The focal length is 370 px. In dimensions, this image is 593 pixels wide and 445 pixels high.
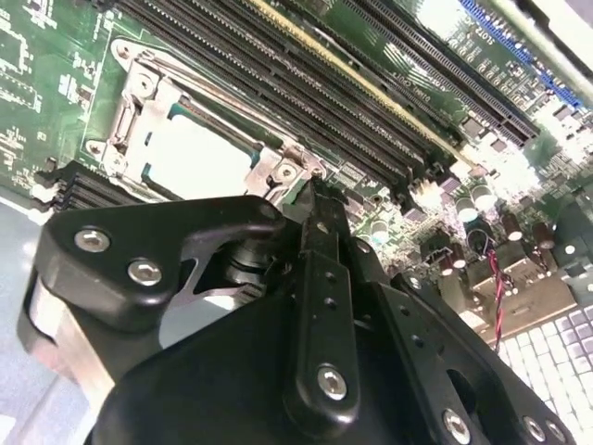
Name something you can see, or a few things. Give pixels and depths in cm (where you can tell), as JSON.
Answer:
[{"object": "cpu cover", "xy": [139, 102], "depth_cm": 15.7}, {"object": "thin wire locking lever", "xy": [212, 89]}]

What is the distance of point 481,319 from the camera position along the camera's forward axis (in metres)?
0.183

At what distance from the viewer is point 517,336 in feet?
0.561

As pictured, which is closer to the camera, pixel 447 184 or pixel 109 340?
pixel 109 340

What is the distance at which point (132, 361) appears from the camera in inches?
2.53

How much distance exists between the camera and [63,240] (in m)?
0.067

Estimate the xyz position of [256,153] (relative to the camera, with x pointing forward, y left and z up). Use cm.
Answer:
(16.2, 1.7, 3.0)

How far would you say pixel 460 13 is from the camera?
0.121m

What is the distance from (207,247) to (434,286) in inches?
6.12

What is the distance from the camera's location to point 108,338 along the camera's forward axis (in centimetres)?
6.6

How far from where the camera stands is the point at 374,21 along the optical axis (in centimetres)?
11.7

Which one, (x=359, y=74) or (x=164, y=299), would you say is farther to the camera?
(x=359, y=74)

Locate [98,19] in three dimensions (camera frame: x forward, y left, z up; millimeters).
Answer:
(138, 75, 77)

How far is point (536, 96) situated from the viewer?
13.5cm

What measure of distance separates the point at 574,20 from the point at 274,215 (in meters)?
0.083

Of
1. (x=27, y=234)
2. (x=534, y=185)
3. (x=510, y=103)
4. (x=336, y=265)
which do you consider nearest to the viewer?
(x=336, y=265)

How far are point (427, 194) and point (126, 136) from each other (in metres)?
0.134

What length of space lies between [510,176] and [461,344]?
97mm
